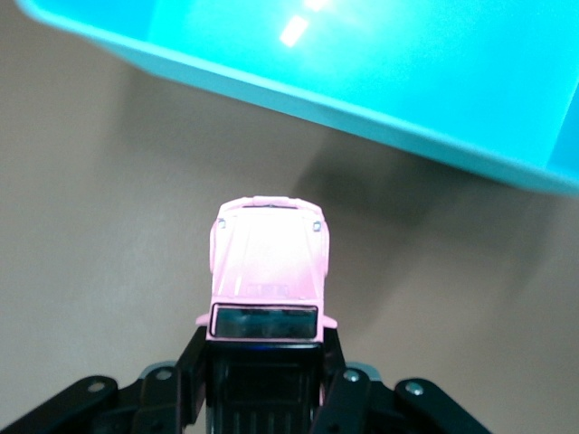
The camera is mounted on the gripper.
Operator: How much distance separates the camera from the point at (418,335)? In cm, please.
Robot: 26.4
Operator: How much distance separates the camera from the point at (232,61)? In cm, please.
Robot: 24.1
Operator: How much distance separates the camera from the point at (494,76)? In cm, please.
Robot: 24.4
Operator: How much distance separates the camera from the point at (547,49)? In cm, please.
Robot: 24.2
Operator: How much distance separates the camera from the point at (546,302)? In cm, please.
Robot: 26.2
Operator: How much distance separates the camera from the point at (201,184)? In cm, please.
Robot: 25.1
